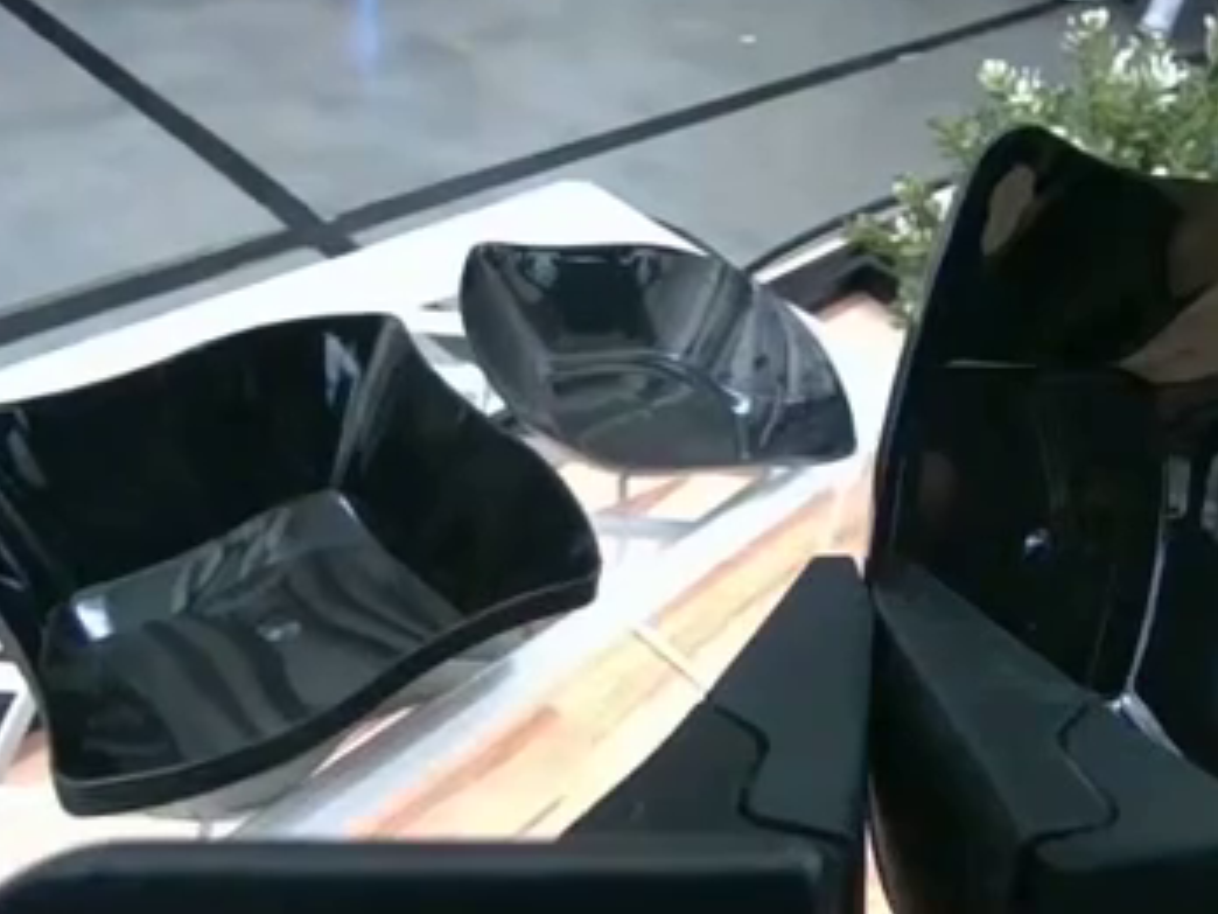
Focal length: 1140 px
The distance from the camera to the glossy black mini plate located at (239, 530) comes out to 224 millimetres.
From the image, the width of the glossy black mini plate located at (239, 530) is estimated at 88 millimetres.
